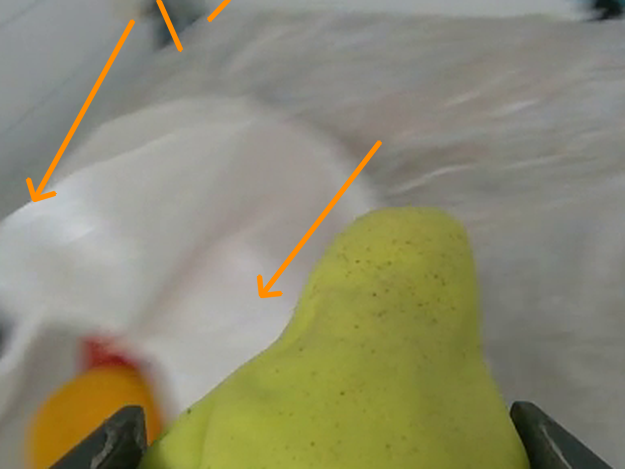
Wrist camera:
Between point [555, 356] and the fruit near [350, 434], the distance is 29.5 centimeters.
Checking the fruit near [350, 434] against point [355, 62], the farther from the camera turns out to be point [355, 62].
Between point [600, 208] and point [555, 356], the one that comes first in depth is point [555, 356].
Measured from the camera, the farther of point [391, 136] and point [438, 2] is point [438, 2].
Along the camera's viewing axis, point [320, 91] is 60.7 centimeters out.
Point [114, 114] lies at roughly 73.5 centimeters from the camera.
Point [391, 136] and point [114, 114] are 37.2 centimeters apart.
